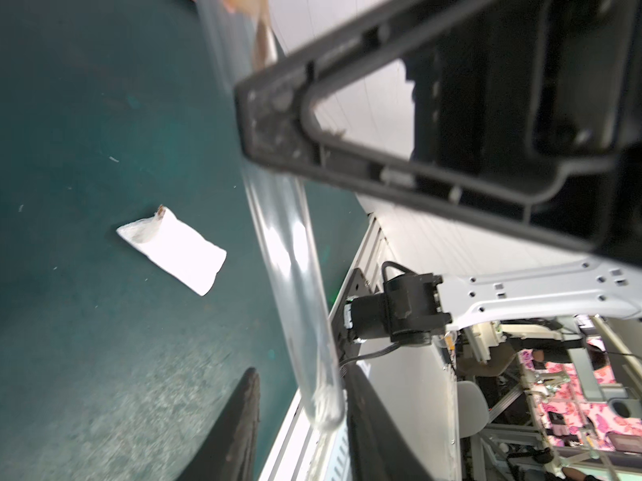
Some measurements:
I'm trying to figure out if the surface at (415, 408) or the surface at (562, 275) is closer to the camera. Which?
The surface at (562, 275)

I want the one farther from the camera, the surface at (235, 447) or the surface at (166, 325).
The surface at (166, 325)

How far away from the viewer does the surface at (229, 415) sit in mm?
Approximately 72 mm

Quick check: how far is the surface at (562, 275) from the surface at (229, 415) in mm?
Approximately 398 mm

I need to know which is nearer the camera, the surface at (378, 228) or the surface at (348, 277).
The surface at (348, 277)

